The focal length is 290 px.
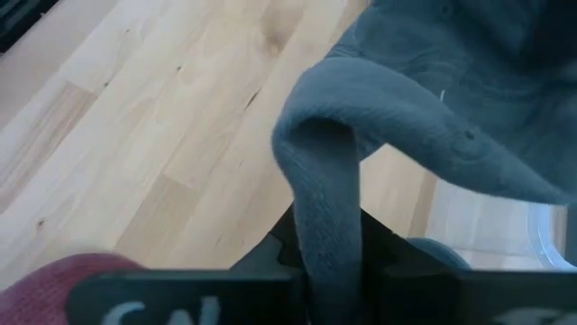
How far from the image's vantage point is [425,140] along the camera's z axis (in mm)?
71

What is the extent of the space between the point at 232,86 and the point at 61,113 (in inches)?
6.69

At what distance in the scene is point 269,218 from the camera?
12.24 inches

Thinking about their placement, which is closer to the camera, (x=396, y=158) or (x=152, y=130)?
(x=152, y=130)

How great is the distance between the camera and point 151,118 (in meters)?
0.304

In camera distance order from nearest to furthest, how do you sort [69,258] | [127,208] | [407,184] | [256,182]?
[69,258] → [127,208] → [256,182] → [407,184]

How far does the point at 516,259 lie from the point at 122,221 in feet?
1.551

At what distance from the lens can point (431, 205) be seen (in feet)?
1.209

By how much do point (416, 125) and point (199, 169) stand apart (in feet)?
0.869

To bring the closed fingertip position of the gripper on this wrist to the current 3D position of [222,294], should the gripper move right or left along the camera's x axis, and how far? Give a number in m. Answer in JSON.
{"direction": "left", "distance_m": 0.018}

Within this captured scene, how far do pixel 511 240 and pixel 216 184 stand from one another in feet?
1.278

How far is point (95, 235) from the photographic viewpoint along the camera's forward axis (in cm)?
26.4

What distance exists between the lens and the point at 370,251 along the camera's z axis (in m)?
0.067

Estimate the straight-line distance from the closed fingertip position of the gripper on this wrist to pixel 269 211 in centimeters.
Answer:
20.9

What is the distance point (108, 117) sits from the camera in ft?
0.960

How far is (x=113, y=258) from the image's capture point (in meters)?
0.260

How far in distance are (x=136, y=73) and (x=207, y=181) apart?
0.139 meters

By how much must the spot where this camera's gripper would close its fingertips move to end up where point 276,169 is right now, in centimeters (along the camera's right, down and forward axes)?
(-2.4, -1.0, 21.8)

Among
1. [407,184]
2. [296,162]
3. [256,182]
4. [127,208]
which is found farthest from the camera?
[407,184]

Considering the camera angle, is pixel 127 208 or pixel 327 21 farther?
pixel 327 21

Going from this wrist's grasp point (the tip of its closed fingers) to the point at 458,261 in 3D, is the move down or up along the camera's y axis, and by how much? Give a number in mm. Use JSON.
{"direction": "down", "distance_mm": 72}

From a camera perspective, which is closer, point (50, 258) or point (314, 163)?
point (314, 163)

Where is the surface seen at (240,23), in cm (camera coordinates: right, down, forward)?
(-6.0, -17.2, 36.3)

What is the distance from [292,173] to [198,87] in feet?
0.964

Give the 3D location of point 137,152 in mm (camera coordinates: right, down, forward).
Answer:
(-151, -10, 292)

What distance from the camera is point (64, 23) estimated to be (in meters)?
0.306

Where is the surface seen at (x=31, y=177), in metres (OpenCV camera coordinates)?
(-0.231, 0.014, 0.261)
